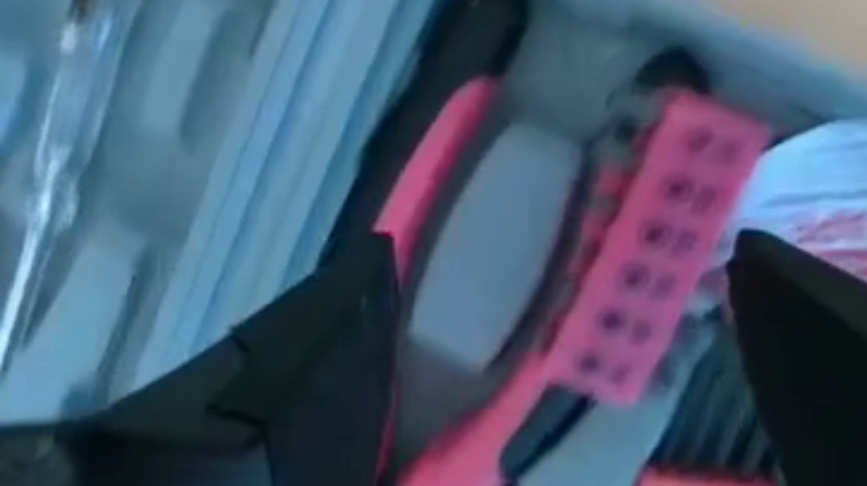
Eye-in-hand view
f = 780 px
If the photo were mistakenly rotated 180 degrees and then flipped top-to-bottom, which side of centre would the dimpled pink grip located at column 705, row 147 be on, left or right? Format: JSON -> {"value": "left"}
If air were blown at the dimpled pink grip from the photo's middle outward, which way would the dimpled pink grip be pushed, left or right? Format: JSON -> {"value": "right"}
